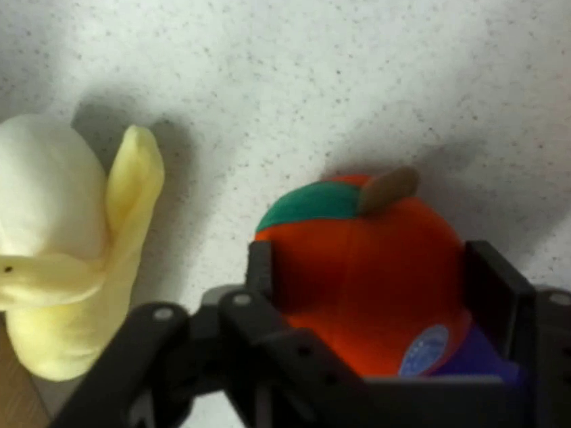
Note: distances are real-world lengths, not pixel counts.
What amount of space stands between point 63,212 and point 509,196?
168 millimetres

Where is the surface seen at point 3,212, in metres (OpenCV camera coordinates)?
(-0.100, -0.001, 0.174)

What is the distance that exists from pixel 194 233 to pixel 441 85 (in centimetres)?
12.3

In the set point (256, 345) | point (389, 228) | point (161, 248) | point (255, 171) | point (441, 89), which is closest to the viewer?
point (256, 345)

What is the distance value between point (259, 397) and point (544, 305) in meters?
0.07

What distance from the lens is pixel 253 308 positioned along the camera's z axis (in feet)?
0.39

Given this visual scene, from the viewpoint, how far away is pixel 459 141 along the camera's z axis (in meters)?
0.19

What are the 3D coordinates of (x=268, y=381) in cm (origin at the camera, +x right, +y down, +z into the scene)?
(-0.3, 3.3, 9.9)

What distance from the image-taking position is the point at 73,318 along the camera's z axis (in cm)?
19.4

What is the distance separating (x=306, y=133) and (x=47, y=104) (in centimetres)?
11.4

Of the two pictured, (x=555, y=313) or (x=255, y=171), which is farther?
(x=255, y=171)

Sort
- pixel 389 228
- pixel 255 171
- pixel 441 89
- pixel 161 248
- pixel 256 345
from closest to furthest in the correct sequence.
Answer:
pixel 256 345 < pixel 389 228 < pixel 441 89 < pixel 255 171 < pixel 161 248

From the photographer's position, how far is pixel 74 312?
0.19 meters

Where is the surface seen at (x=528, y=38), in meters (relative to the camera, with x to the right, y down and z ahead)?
(0.083, -0.060, 0.171)

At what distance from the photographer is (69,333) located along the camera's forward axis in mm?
197

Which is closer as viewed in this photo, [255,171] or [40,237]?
[40,237]

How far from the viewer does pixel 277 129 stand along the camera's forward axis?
19.9 centimetres

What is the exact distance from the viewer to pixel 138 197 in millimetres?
194

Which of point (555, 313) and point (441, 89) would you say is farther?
point (441, 89)

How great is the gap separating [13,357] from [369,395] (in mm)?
263

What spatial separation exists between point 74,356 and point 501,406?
17.3 centimetres

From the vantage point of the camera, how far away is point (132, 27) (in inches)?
7.52

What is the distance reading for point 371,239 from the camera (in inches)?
6.06
